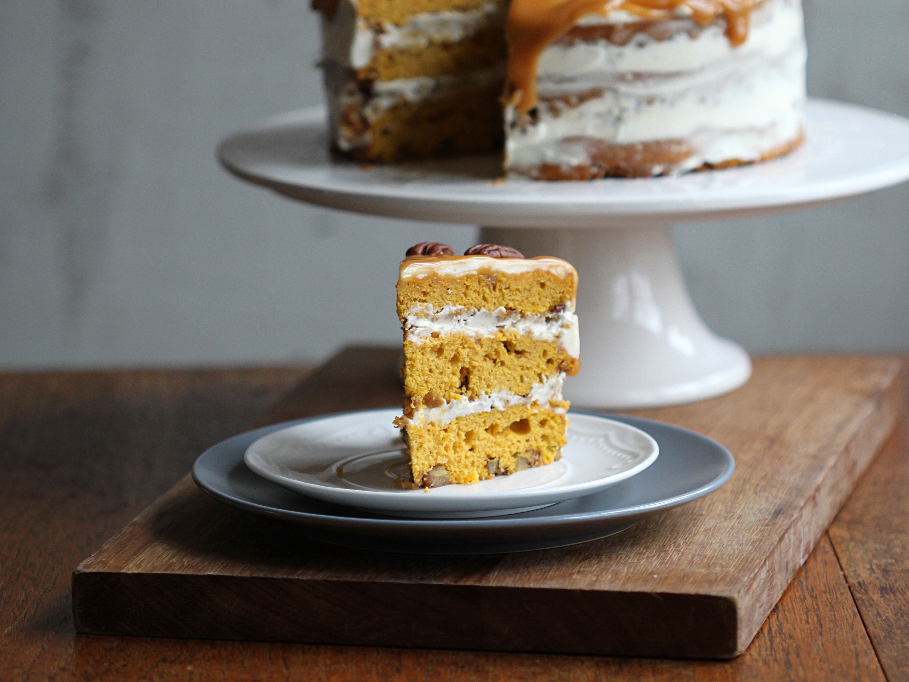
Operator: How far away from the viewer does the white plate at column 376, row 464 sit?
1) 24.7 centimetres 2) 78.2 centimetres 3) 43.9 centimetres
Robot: 2
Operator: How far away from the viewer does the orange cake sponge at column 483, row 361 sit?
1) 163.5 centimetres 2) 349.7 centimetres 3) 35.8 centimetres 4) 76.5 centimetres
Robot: 4
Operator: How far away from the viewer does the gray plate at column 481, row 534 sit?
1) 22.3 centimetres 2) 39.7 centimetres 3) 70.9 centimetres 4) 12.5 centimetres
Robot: 3
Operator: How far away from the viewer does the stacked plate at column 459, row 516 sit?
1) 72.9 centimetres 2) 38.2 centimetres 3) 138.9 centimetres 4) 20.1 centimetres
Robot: 1
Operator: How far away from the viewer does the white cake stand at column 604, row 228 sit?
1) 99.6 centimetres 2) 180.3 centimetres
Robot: 1
